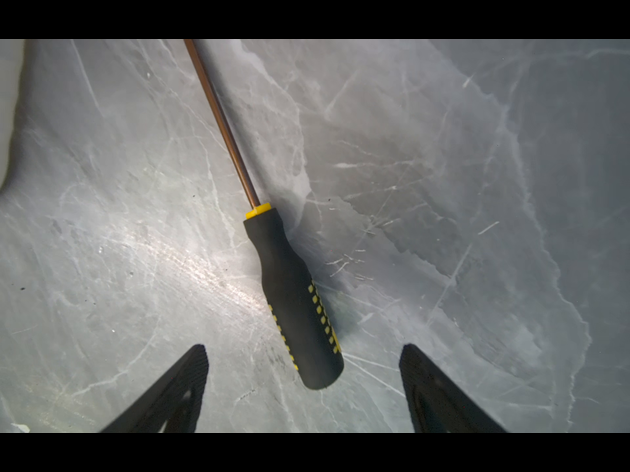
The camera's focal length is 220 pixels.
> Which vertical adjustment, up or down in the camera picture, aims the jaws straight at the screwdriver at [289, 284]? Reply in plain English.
For the jaws to point directly at the screwdriver at [289, 284], the camera frame direction is up.
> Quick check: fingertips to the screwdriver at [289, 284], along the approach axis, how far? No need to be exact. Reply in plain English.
Along the gripper's pointing direction, the screwdriver at [289, 284] lies ahead of the fingertips by 1 inch.
